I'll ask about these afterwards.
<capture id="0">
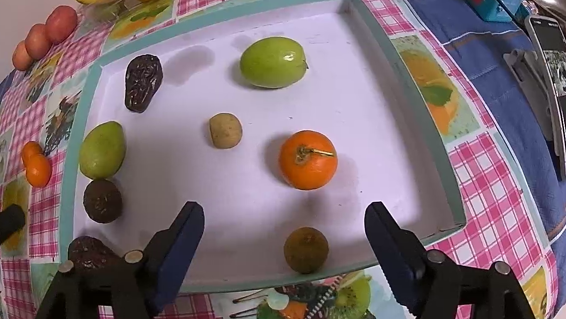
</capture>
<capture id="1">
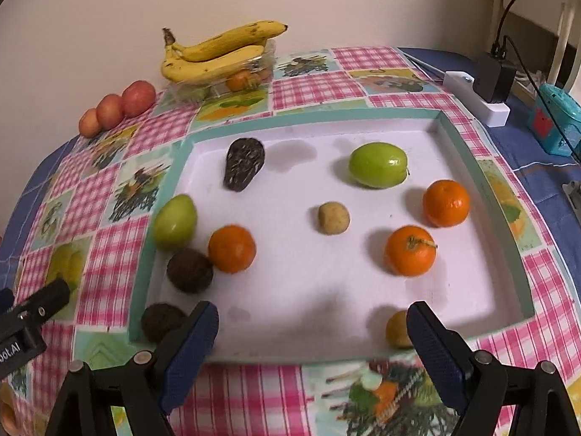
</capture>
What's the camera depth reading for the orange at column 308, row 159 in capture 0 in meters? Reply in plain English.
Maybe 0.140 metres.
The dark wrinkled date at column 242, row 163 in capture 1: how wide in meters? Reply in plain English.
Roughly 0.035 metres.
